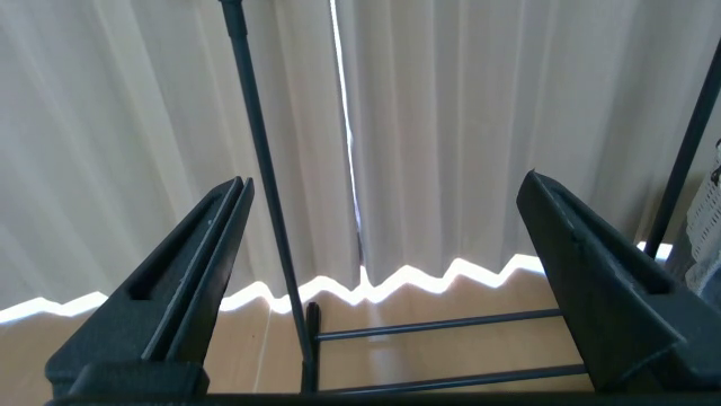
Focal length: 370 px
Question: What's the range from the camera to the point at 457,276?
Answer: 108.4 cm.

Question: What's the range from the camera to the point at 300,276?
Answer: 107.8 cm.

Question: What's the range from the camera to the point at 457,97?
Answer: 83.3 cm.

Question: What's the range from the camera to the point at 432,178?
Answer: 91.5 cm.

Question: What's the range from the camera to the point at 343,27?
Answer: 73.1 cm.

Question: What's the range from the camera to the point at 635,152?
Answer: 89.0 cm.

